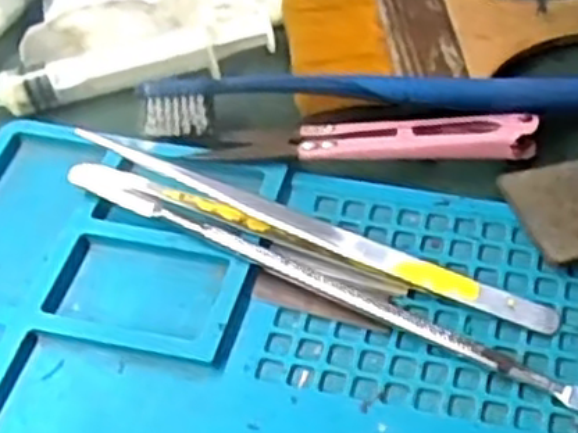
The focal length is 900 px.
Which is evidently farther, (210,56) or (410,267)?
(210,56)

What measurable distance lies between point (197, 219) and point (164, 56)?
0.226 feet

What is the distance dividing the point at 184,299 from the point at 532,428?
0.313ft

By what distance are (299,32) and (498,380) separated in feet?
0.45

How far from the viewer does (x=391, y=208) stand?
25.3 centimetres

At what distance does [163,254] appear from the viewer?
24.6 centimetres

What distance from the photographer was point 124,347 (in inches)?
8.89

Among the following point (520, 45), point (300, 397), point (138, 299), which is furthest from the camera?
point (520, 45)

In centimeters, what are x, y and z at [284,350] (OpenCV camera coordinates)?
(-0.1, 3.4, 22.6)

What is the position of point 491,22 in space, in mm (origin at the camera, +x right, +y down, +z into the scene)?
(66, -63, 296)

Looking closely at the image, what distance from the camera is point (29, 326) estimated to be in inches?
9.11

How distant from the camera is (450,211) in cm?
24.9

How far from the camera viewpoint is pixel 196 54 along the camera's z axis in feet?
0.95

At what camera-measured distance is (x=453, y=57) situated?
28.6 cm

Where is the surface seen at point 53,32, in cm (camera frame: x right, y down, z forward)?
(-7.1, -5.5, 28.9)

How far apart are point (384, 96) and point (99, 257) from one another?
93 mm

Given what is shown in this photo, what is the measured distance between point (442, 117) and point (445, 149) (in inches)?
0.62

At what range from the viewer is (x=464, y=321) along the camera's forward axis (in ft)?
0.74

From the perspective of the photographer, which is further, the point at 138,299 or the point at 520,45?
the point at 520,45

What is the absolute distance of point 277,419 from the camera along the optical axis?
0.693ft

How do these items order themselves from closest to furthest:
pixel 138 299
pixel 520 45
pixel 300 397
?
pixel 300 397, pixel 138 299, pixel 520 45
